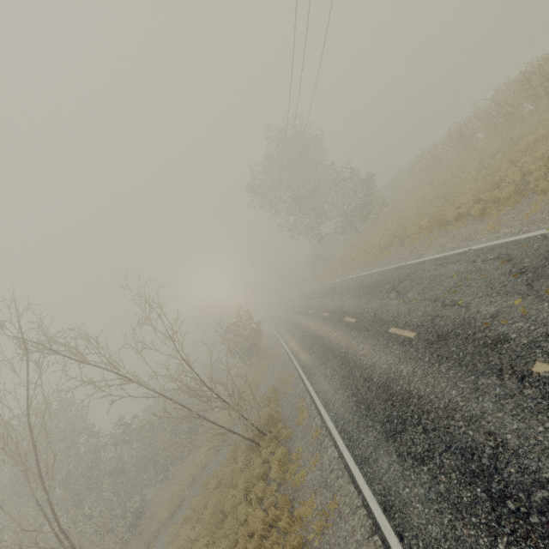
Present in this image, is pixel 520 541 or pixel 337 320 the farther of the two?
pixel 337 320

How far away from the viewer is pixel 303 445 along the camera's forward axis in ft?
30.8

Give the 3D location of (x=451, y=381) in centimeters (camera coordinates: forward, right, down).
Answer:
(562, 363, 219)

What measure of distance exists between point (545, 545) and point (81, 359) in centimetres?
1261

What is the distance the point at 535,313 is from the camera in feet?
16.8

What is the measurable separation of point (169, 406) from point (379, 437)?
30.2 meters

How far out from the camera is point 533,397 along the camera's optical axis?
13.5 ft

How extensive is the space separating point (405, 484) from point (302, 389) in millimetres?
8371

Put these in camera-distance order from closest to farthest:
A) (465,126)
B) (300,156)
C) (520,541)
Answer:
(520,541) → (465,126) → (300,156)

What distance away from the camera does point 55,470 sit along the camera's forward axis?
54.3 feet

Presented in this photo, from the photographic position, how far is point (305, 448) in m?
9.12

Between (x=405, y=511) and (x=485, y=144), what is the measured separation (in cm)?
1746

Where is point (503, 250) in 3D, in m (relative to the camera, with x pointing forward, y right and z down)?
(7.37, 6.16, -0.63)

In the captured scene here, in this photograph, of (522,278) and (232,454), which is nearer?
(522,278)

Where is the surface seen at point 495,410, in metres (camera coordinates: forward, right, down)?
(4.46, 3.59, 2.21)

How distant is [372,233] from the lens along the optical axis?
2548 cm

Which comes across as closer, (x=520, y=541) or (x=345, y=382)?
(x=520, y=541)

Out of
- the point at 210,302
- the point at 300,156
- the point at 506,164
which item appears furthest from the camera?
the point at 210,302

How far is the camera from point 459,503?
3998 mm

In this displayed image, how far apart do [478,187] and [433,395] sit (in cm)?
1080
